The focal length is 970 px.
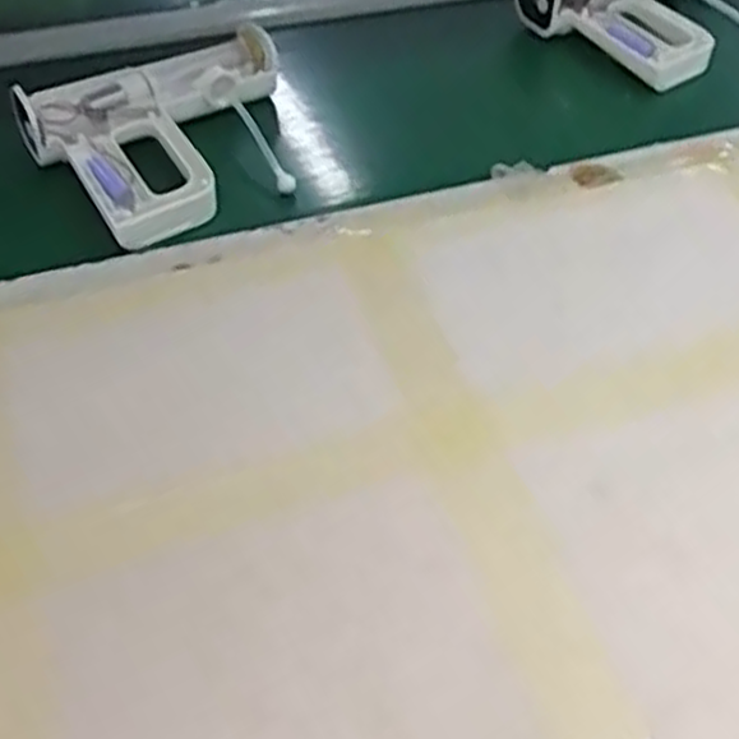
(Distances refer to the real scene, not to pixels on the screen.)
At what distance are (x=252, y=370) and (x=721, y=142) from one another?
0.466 meters

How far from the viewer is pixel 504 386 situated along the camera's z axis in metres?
0.589

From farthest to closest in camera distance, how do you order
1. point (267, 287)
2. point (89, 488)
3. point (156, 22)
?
1. point (156, 22)
2. point (267, 287)
3. point (89, 488)

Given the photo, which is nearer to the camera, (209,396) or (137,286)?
(209,396)

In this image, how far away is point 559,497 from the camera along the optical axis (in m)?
0.543

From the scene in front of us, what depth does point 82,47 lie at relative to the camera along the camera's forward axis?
966 millimetres

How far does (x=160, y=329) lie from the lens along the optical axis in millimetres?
605

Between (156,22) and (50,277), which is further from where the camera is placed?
(156,22)

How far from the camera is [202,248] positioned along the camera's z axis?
69.1 centimetres

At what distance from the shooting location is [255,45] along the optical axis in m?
0.842

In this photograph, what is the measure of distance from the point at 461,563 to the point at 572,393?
0.151m

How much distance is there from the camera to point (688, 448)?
0.579m

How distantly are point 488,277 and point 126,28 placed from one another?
551 millimetres

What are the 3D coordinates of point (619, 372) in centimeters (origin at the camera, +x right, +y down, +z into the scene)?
(16.0, 0.2, 62.6)

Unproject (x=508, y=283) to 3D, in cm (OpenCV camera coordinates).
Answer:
(9.3, -5.7, 65.2)

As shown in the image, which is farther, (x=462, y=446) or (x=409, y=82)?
(x=409, y=82)

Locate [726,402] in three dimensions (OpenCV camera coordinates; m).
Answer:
(0.224, 0.021, 0.612)

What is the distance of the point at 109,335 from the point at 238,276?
0.313ft

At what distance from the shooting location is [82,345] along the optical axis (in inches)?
23.56

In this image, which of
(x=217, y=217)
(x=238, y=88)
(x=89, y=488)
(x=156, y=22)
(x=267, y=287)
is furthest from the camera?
(x=156, y=22)

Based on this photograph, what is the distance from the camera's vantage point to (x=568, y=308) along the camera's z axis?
657 mm

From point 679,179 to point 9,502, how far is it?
544mm

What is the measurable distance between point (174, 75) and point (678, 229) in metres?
0.437
